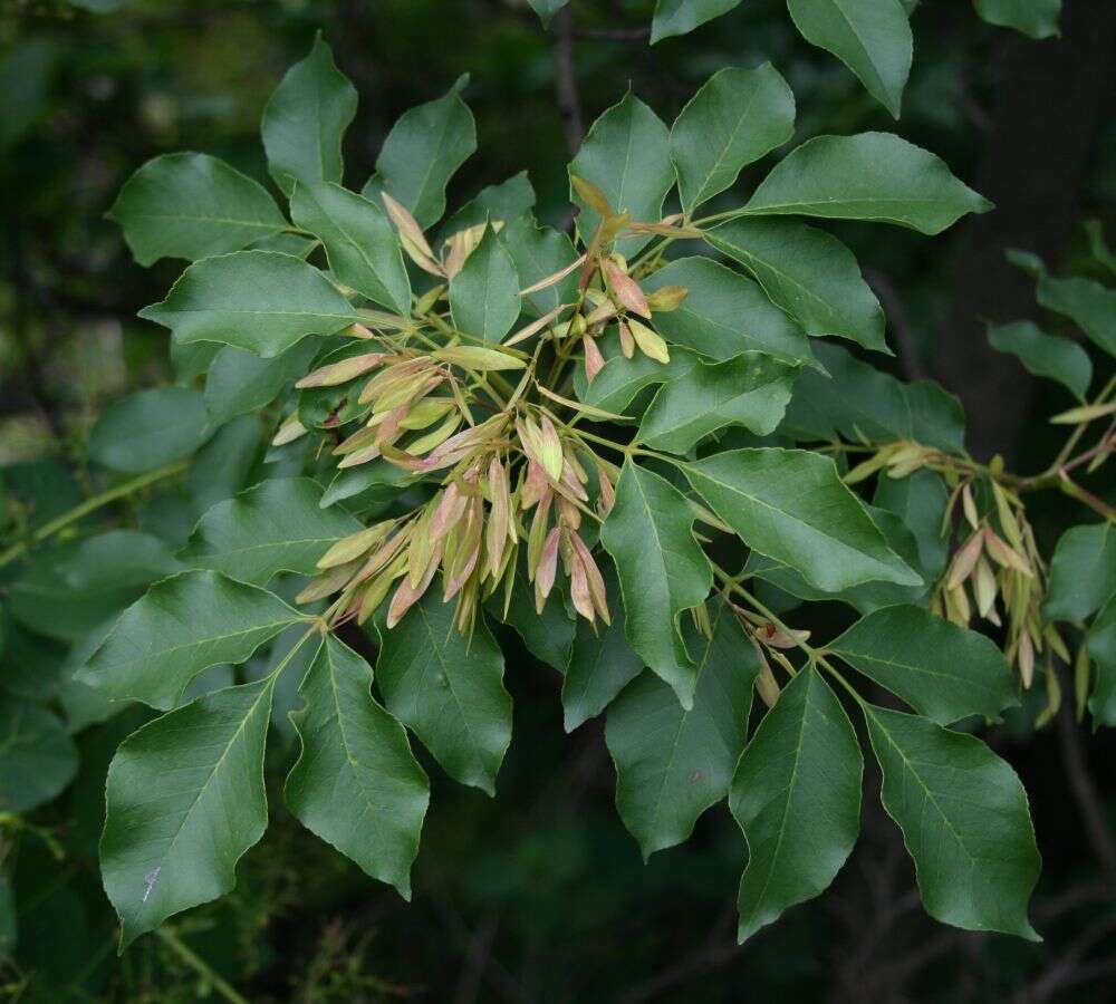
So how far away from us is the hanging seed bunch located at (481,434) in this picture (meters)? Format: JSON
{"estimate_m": 0.419}
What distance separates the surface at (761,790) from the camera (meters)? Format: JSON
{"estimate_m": 0.444}
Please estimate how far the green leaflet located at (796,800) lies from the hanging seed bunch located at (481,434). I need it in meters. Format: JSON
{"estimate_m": 0.118}
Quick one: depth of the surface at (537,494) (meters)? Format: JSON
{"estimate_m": 0.412}
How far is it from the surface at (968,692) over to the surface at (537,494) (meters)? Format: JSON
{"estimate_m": 0.128}
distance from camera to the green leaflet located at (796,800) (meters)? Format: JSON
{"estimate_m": 0.444}
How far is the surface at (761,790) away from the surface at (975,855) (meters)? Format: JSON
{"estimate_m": 0.053}
